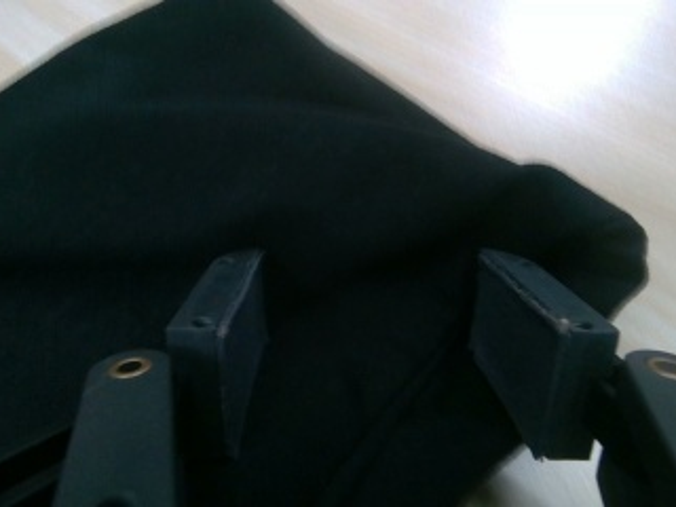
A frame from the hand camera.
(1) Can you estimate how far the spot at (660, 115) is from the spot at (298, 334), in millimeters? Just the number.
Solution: 134
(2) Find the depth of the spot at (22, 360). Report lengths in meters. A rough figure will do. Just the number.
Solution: 0.09
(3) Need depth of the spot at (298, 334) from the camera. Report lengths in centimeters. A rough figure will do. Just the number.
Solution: 10
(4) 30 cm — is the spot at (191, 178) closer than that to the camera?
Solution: yes
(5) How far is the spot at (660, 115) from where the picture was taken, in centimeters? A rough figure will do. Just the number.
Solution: 15
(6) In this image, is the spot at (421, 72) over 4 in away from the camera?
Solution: yes
